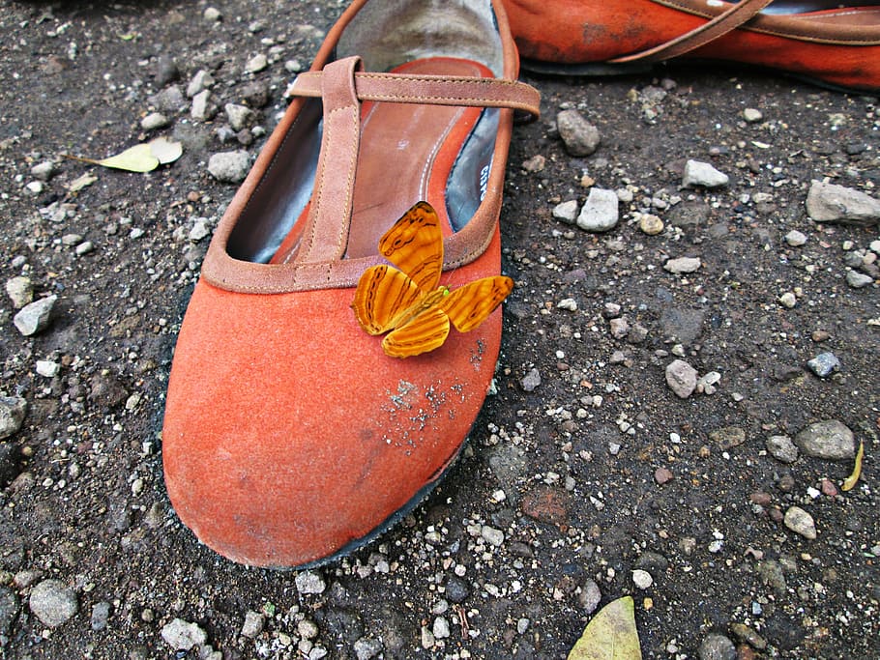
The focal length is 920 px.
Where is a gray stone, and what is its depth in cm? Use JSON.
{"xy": [827, 441], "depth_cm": 26.3}
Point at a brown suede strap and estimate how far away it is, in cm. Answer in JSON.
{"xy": [347, 134], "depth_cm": 27.0}
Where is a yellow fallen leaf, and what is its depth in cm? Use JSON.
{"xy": [139, 156], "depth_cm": 35.3}
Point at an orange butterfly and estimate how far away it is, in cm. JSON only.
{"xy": [421, 289], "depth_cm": 24.9}
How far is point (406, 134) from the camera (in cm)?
32.0
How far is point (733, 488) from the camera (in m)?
0.259
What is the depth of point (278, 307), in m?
0.247
